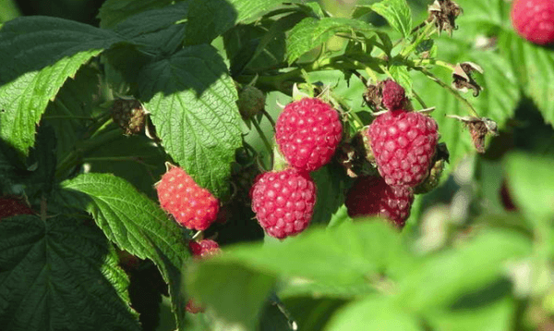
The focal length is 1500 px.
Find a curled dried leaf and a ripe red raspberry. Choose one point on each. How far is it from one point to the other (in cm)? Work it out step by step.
Curled dried leaf: at (466, 78), depth: about 48.9 cm
Ripe red raspberry: at (403, 146), depth: about 46.5 cm
Difference across the image: about 3.2 cm
Depth difference = 48.9 - 46.5 = 2.4 cm
Straight-line distance = sqrt(difference across the image^2 + depth difference^2) = sqrt(3.2^2 + 2.4^2) = 4.0 cm
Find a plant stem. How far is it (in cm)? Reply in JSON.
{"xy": [263, 139], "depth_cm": 50.0}
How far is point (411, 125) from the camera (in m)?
0.47
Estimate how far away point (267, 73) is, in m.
0.51
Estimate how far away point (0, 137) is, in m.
0.49
